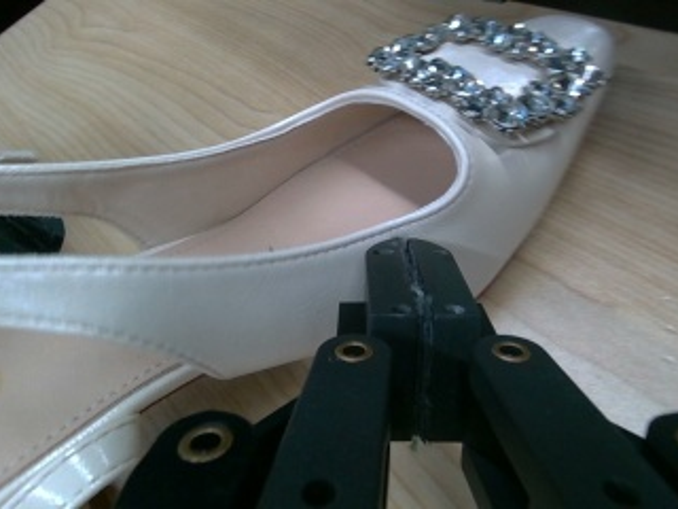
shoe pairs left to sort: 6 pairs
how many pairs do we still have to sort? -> There are 6 pairs left to sort.
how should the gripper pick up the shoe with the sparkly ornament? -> Grip it gently by the side wall and keep the jaws off the ornament so nothing gets scratched or pulled loose.
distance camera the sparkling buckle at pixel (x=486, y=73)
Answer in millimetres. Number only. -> 135
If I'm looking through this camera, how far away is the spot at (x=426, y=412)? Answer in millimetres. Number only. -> 79
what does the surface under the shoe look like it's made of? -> Light wood or wood laminate
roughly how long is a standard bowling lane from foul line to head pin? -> About 18 m (60 ft)
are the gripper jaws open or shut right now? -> The jaws are shut, with the two fingertips pressed together.
